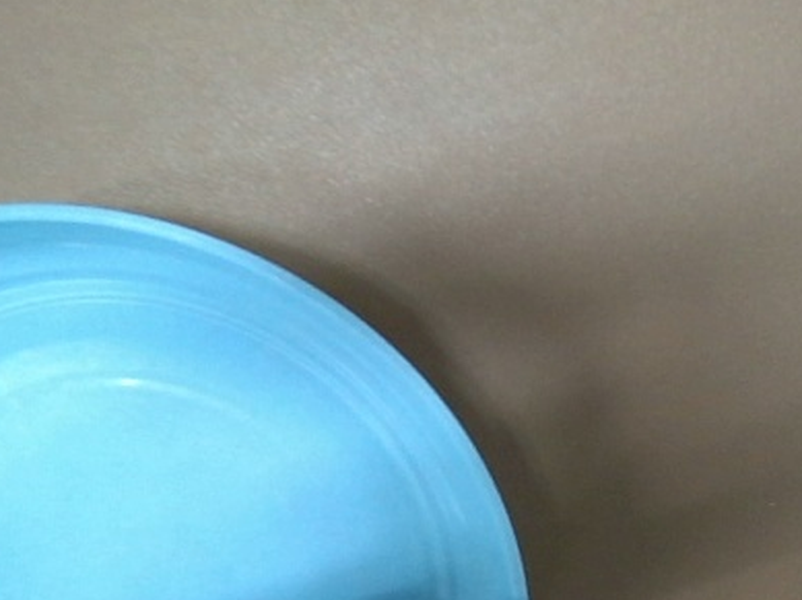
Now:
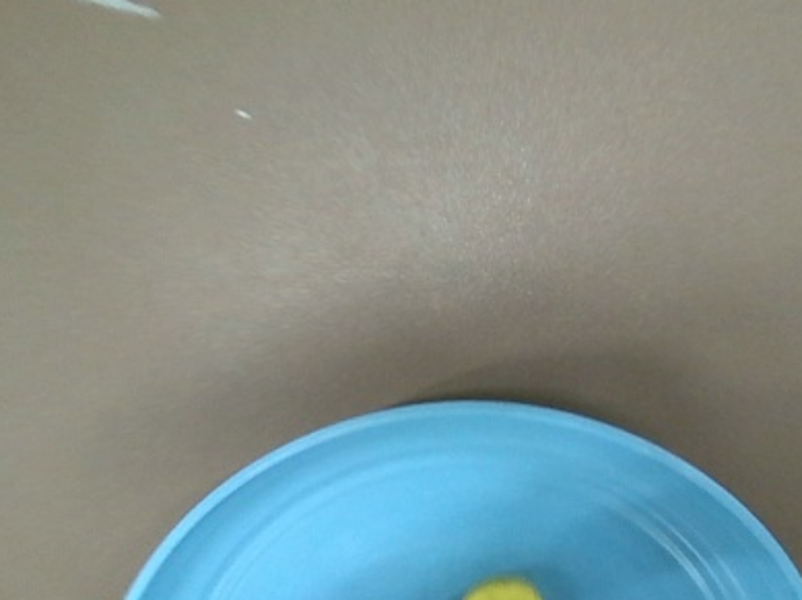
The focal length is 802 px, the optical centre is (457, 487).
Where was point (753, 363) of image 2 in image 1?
[463, 191]
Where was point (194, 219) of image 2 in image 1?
out of view
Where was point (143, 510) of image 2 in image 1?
out of view
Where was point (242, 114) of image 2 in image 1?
out of view
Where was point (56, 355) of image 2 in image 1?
out of view
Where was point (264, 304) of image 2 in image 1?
out of view
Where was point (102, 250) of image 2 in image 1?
out of view
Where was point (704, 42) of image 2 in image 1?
out of view
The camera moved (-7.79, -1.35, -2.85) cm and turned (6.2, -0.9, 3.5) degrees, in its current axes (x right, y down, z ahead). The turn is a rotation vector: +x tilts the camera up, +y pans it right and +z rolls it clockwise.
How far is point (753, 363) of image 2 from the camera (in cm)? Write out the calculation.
In image 1: (463, 191)
Lens distortion: small
With the camera's turn undone = (463, 191) rotated by (-6.2, 0.9, -3.5) degrees = (460, 286)
Parallax in x = 460 − 753 = -293 px
Pixels from centre = 460 − 457 = 3 px
Depth = (focal length × move right − pixels from centre × move ahead) / parallax = (802 × (-7.79) − 3 × (-2.85)) / (-293) = (-6247.58 − (-8.55)) / (-293) = -6239.03 / (-293) = 21.3 cm
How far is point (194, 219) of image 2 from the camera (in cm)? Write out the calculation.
In image 1: out of view, so can't triangulate
Estimated depth ≈ 20.2 cm
